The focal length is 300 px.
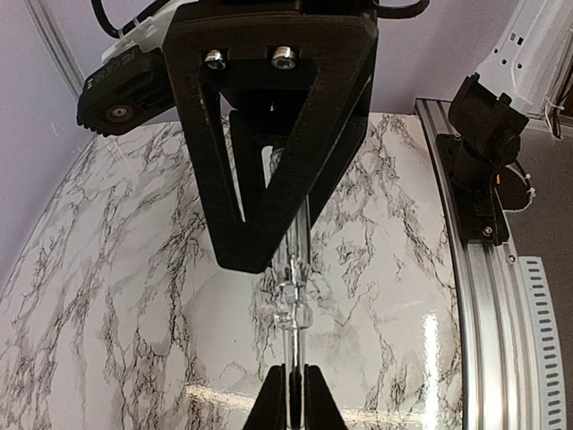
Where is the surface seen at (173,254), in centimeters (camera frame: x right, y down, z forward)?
(-15.4, 4.3, 37.1)

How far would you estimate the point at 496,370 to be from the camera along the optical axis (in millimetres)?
234

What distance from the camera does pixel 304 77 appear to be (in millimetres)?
79

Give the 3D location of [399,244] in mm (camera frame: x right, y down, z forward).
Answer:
(126, 27, 340)

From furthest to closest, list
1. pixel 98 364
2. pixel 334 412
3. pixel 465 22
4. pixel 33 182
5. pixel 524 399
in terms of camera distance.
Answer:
pixel 33 182, pixel 465 22, pixel 98 364, pixel 524 399, pixel 334 412

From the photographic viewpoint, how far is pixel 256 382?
0.268 metres

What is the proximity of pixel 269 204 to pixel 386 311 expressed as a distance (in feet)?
0.836

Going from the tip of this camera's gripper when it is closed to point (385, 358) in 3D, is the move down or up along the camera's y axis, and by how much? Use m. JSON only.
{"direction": "down", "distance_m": 0.081}

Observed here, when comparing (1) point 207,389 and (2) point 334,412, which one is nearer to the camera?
(2) point 334,412

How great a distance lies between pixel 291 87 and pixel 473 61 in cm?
53.6

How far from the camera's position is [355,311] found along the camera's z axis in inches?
11.83

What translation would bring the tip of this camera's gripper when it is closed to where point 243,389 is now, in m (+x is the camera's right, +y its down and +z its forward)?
(-0.049, 0.113, 0.172)

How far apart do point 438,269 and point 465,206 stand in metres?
0.097

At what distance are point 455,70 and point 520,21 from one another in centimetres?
26.9

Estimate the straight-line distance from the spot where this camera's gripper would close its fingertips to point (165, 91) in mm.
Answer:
141

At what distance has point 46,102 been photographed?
46.5 centimetres

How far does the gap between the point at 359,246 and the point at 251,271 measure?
271mm

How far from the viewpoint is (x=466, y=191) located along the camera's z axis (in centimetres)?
35.5

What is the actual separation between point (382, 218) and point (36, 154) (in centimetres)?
66.3

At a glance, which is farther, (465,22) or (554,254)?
(465,22)

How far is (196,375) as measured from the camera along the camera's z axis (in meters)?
0.276

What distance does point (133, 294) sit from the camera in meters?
0.342

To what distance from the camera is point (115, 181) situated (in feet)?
1.576

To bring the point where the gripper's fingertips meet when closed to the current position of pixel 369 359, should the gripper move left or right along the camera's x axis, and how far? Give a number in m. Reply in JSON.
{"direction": "right", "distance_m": 0.074}

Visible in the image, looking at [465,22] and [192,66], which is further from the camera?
[465,22]

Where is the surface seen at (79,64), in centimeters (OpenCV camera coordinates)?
(-48.6, -35.7, 50.9)

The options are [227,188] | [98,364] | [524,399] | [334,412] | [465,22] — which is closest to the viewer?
[334,412]
